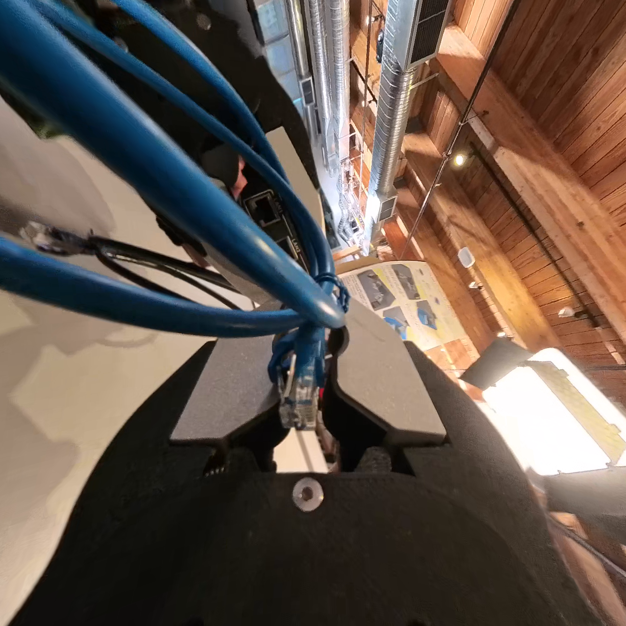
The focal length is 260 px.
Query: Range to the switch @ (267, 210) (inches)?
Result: 5.6 in
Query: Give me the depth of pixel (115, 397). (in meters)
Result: 0.175 m
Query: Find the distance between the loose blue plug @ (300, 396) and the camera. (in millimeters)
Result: 72 mm
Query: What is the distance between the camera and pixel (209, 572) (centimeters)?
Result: 4.1 cm
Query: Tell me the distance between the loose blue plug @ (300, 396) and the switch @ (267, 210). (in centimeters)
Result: 10.8 cm
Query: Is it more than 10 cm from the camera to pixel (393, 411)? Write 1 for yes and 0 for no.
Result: 0
